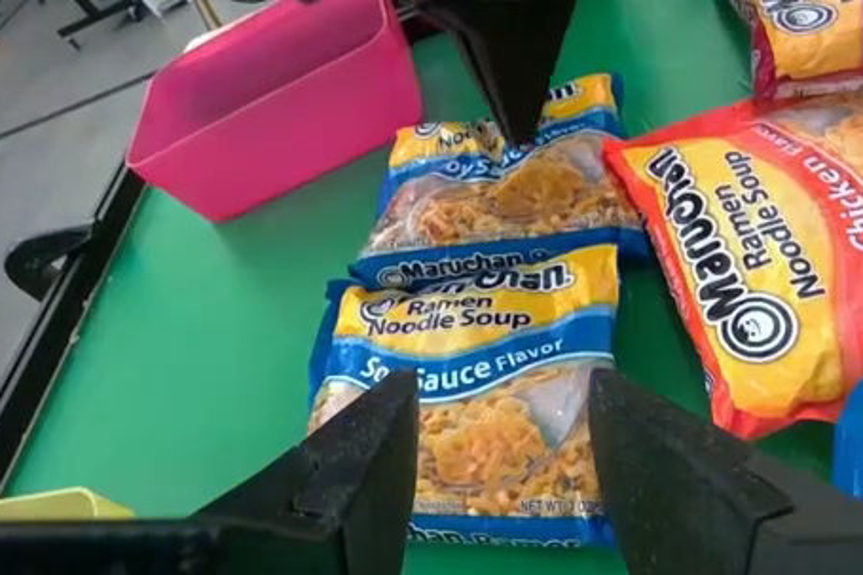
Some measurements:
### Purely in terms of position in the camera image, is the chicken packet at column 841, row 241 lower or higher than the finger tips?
higher

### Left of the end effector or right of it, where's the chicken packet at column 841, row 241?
right

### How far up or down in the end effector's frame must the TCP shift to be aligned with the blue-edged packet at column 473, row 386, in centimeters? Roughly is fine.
5 cm down

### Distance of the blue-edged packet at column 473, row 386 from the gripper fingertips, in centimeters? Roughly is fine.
11 cm

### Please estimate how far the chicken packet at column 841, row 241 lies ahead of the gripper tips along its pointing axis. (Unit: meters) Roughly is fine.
0.10 m

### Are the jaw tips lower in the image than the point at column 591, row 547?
no

